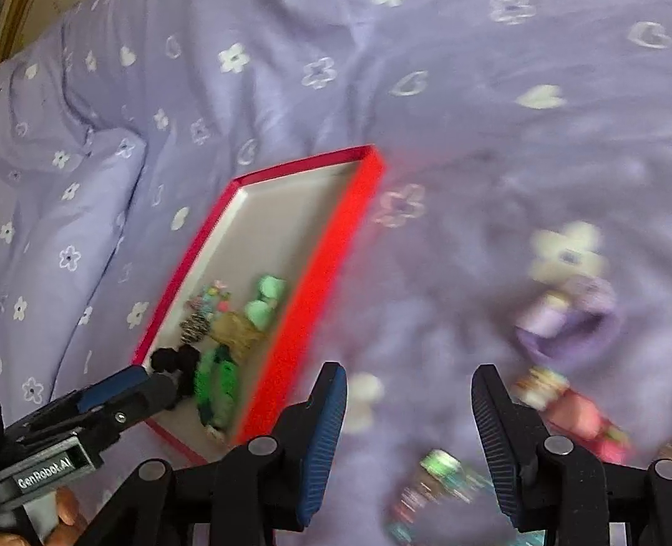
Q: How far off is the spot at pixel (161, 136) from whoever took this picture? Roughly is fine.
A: about 65 centimeters
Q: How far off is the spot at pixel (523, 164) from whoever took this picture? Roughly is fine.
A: about 23 centimeters
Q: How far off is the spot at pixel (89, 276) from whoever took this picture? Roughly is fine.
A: about 62 centimeters
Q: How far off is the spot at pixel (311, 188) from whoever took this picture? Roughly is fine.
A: about 39 centimeters
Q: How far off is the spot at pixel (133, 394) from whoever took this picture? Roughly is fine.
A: about 18 centimeters
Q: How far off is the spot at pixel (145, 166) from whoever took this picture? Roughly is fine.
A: about 71 centimeters
